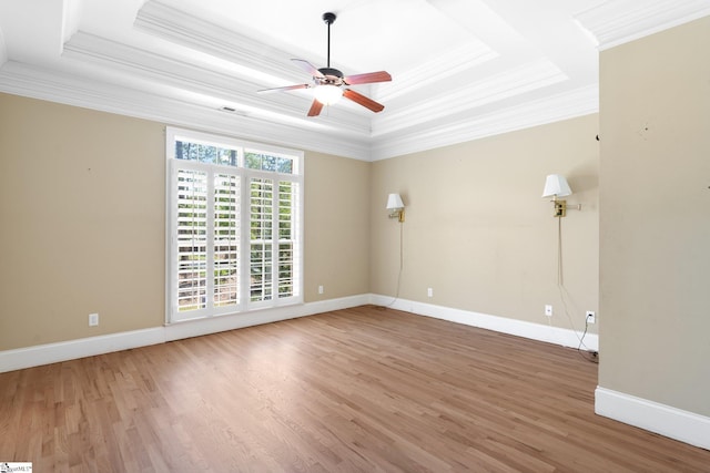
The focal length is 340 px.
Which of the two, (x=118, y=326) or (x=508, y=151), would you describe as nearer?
(x=118, y=326)

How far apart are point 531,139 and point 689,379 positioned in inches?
115

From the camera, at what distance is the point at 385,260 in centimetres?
594

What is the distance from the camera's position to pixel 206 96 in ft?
12.6

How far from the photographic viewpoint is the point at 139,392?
272cm

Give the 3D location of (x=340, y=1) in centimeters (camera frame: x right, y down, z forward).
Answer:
(-13, -197, 288)

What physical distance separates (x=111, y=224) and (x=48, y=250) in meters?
0.57

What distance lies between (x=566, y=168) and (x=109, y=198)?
5.02 meters

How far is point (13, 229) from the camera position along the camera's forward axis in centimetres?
318

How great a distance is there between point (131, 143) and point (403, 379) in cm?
376

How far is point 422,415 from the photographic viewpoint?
94.0 inches

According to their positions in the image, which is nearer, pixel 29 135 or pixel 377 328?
pixel 29 135

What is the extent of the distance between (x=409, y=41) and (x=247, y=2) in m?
1.58

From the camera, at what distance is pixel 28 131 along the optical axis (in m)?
3.24

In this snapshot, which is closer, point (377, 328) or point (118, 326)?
point (118, 326)

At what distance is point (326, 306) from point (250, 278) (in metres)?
1.44

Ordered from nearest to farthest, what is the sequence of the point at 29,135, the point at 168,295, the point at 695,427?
the point at 695,427 < the point at 29,135 < the point at 168,295

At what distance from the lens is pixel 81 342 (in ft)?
11.4

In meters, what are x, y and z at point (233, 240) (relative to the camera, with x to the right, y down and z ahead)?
(-1.58, 0.06, 4.46)

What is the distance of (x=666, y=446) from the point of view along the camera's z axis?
2.04 meters

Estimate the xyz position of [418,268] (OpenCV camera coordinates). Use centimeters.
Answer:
(100, 51, 540)

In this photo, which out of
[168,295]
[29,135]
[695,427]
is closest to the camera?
[695,427]

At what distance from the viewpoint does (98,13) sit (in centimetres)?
276
